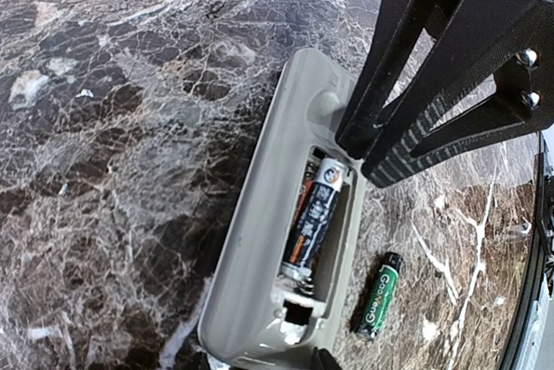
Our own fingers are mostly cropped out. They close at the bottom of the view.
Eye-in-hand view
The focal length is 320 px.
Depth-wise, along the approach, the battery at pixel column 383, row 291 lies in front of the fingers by 0.041 m.
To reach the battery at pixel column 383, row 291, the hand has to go right.
